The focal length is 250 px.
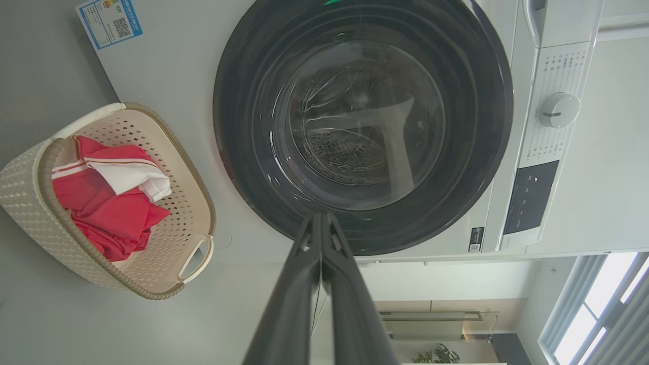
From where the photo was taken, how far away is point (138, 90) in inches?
15.99

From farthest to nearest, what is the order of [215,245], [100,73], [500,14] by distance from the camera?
[215,245], [100,73], [500,14]

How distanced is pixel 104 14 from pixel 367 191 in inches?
20.72

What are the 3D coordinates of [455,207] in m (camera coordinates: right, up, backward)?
(0.219, -0.015, -0.412)

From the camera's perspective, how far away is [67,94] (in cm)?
39.6

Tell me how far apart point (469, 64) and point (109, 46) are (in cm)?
54.7

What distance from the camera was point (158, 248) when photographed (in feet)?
1.56

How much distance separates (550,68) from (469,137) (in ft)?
0.46

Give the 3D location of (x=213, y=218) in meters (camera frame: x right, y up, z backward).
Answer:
(-0.227, -0.042, -0.503)

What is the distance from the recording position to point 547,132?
369 millimetres

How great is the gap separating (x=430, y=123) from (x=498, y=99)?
4.11 inches

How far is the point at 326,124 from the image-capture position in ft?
1.53

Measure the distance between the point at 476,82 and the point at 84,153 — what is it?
1.879 feet

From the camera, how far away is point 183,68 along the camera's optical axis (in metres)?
0.39

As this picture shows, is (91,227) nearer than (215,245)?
Yes

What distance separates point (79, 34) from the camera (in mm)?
371

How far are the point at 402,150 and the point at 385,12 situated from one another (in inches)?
8.53

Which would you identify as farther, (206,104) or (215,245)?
(215,245)

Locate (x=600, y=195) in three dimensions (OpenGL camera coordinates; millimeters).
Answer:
(469, 6, -395)

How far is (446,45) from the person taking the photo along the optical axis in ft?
1.09

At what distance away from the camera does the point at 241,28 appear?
0.33 metres

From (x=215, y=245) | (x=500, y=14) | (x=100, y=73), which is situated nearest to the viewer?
(x=500, y=14)

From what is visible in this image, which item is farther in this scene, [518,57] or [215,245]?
[215,245]
